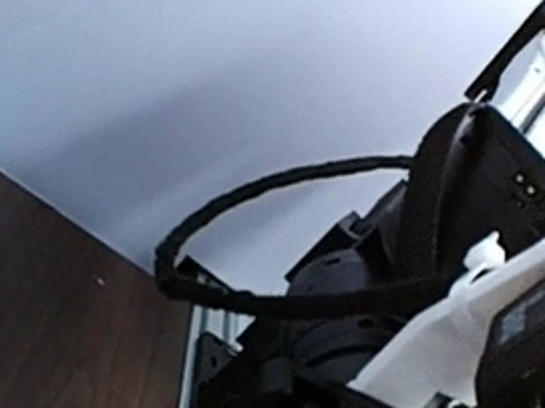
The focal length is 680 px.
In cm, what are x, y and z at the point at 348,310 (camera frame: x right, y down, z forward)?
(2.5, 3.4, 21.9)

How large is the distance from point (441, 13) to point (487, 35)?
57 mm

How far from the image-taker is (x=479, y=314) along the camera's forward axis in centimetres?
15.1

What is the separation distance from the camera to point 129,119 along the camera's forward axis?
27.77 inches

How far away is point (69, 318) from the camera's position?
0.550m

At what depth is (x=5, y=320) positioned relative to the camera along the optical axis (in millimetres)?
490

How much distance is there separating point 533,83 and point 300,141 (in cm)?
37.1

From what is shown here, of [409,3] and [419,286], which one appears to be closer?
[419,286]

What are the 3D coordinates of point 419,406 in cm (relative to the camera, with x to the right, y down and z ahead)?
(3.9, 5.2, 17.0)

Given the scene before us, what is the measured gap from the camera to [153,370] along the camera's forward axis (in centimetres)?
57.8

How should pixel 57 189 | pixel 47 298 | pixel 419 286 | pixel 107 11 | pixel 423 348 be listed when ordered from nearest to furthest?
pixel 423 348
pixel 419 286
pixel 47 298
pixel 107 11
pixel 57 189

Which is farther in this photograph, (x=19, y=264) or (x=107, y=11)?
(x=107, y=11)

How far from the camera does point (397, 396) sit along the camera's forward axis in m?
0.170

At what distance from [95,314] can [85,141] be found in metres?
0.216

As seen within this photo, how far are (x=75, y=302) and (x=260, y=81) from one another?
0.971 ft

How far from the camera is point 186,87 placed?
696 millimetres

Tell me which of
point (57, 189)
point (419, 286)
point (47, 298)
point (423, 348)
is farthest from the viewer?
point (57, 189)

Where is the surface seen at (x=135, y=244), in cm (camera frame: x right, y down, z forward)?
(-15.6, 4.6, 76.1)

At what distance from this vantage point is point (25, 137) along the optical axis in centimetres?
70.4

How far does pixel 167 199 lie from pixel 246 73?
6.54 inches

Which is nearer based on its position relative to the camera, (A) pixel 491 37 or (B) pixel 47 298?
(B) pixel 47 298

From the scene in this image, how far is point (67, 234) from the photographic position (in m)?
0.650

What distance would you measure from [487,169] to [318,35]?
1.649ft
